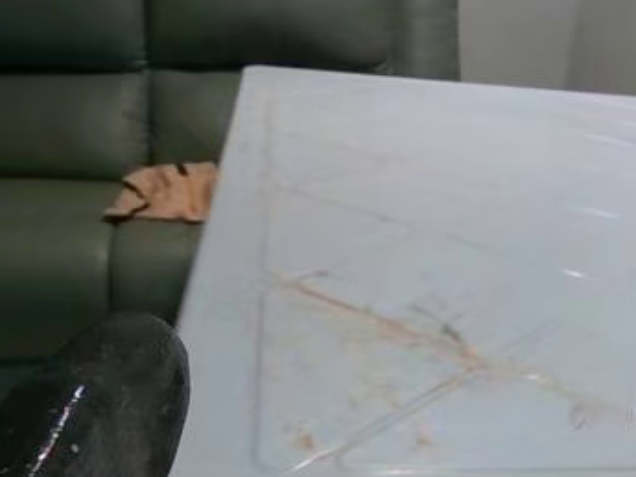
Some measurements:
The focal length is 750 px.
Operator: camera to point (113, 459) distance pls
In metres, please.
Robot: 0.074 metres
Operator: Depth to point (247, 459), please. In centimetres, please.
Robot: 22.4 centimetres
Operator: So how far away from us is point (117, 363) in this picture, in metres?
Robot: 0.082 metres
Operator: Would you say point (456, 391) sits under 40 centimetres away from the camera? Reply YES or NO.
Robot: YES
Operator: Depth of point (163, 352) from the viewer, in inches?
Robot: 3.6 inches
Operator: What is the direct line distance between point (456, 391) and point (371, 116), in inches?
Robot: 18.9 inches
